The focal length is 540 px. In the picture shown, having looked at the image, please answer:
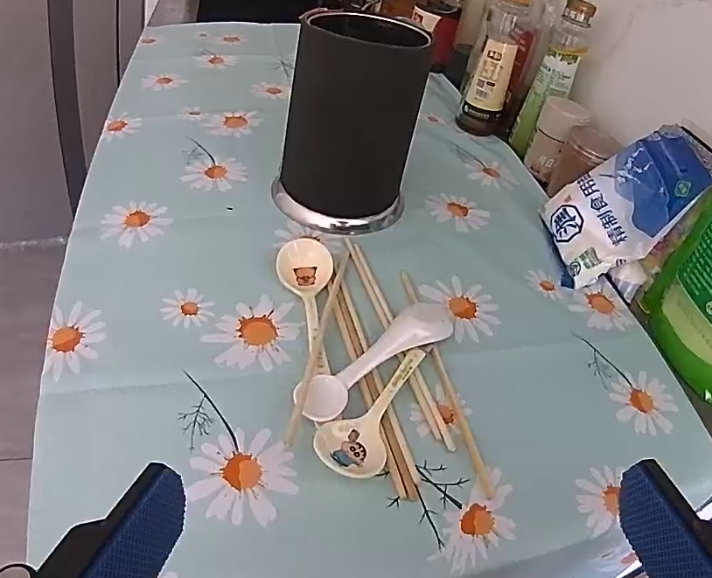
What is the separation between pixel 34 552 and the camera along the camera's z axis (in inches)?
8.80

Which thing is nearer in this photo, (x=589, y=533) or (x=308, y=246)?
(x=589, y=533)

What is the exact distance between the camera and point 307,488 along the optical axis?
0.28 metres

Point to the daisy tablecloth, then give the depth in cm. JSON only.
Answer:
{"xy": [141, 363], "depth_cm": 32.8}

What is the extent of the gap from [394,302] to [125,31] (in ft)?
4.12

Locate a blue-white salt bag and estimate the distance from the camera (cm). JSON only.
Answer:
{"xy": [624, 209], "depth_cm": 44.7}

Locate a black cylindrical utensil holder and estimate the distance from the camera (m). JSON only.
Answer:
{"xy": [352, 117], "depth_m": 0.389}

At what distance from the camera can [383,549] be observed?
0.863ft

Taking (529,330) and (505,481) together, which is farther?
(529,330)

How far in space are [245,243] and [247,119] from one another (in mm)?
223

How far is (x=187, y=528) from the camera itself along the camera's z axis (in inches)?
10.04

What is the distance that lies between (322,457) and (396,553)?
0.07 meters

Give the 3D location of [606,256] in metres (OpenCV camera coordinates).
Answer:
(0.223, -0.031, 0.446)

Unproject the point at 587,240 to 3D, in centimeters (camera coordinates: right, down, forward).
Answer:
(20.8, -4.6, 45.5)

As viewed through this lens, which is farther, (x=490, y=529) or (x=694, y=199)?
(x=694, y=199)

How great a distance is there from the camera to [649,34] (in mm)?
459

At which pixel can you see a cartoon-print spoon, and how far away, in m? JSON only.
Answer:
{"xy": [356, 446], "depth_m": 0.306}

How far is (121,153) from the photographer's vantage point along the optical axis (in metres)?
0.50

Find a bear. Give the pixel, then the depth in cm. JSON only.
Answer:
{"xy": [304, 278], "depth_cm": 40.4}

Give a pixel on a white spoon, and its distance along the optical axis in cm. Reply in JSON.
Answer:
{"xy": [378, 358], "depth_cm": 33.8}

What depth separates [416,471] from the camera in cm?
29.9

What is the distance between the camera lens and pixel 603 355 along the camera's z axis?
1.293 ft

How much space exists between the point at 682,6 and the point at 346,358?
0.46 meters
